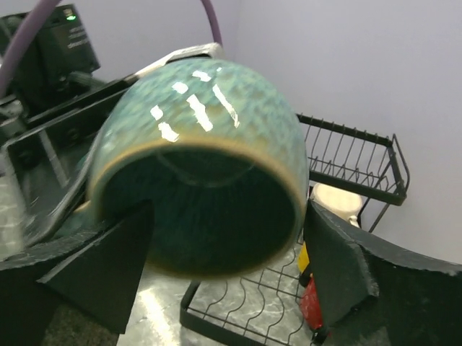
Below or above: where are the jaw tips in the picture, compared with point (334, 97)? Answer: Below
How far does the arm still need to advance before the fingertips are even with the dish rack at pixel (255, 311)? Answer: 5.1 cm
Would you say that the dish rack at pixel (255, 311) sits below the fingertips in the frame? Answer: Yes
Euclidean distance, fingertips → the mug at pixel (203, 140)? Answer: 6.1 cm
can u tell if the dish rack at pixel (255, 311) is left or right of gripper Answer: Right
